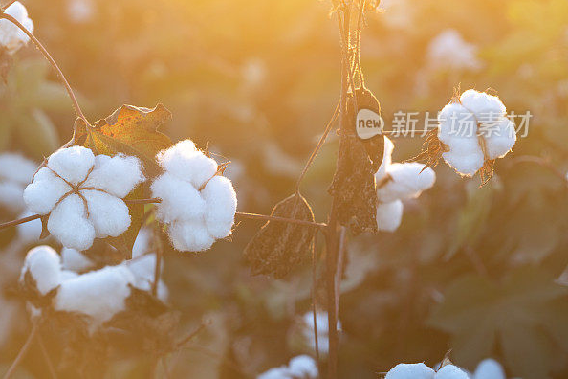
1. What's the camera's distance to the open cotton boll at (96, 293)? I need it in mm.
798
